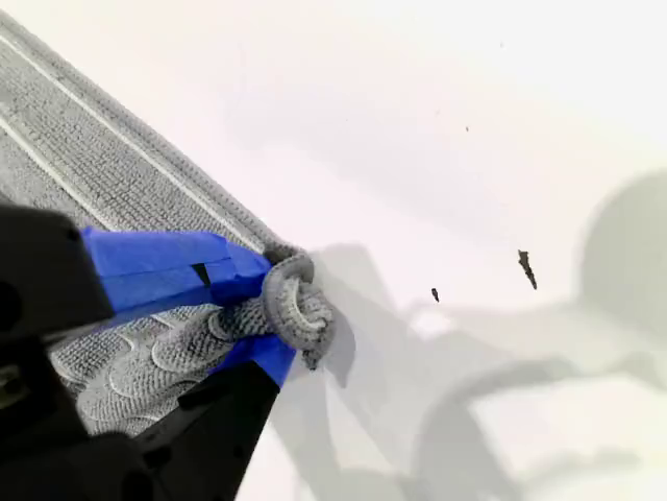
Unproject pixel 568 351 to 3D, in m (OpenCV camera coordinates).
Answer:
(0.056, 0.025, 0.115)

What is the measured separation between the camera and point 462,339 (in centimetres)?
12.3

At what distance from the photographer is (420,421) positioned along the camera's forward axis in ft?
0.440

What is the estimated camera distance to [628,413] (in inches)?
4.45

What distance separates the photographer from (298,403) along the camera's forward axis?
0.148 m

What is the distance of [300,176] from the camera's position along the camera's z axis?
0.407 ft

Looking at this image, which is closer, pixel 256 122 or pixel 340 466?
pixel 256 122

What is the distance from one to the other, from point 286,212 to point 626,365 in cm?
9.3

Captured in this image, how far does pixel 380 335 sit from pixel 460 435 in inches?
1.39

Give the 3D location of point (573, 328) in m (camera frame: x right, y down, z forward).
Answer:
(0.056, 0.018, 0.112)

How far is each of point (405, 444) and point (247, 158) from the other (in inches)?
3.69

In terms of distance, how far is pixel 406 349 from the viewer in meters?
0.129

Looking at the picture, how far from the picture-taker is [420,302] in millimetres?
124

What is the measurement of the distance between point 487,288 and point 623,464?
0.056 metres

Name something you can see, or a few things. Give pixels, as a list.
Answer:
- towel (94, 158)

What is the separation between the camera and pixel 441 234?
0.116m

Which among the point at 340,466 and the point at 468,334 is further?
the point at 340,466
